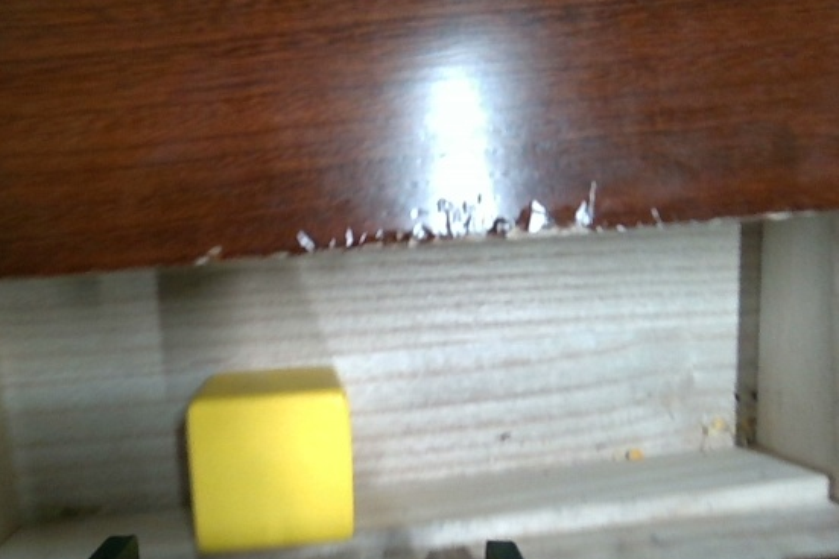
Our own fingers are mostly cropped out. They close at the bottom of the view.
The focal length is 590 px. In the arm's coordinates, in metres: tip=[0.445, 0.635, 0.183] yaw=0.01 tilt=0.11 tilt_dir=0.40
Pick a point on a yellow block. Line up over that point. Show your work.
Yellow block: at (269, 441)
Where the gripper would land: (313, 515)
Offset right in the image ≈ -0.013 m
Offset up in the image ≈ 0.026 m
Image right, in the arm's axes = (cos(yaw), sin(yaw)) = (cos(0.01), sin(0.01)) = (1.000, 0.010)
Image up, in the arm's axes = (-sin(yaw), cos(yaw)) = (-0.010, 1.000)
Move = offset right × image right + offset up × image up = -0.013 × (1.000, 0.010) + 0.026 × (-0.010, 1.000) = (-0.013, 0.026) m
Goal = tip + move = (0.445, 0.635) + (-0.013, 0.026) = (0.432, 0.661) m
Distance to move = √((-0.013)² + 0.026²) = 0.029 m
Lined up already (within 0.02 m)? 0.029 ≥ 0.02, so no
